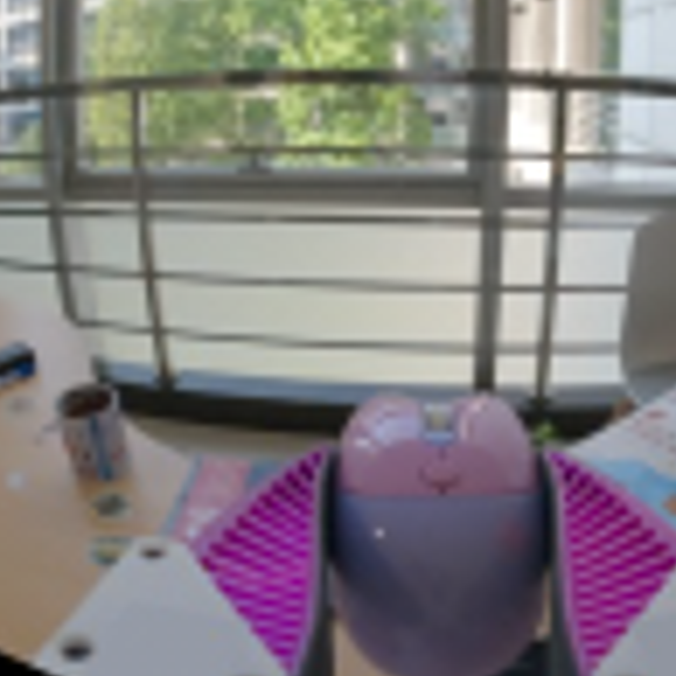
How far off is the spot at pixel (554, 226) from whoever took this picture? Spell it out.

one hundred seventy-one centimetres

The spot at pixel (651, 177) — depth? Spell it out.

one hundred seventy-one centimetres

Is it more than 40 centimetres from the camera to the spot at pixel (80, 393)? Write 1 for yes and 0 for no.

1

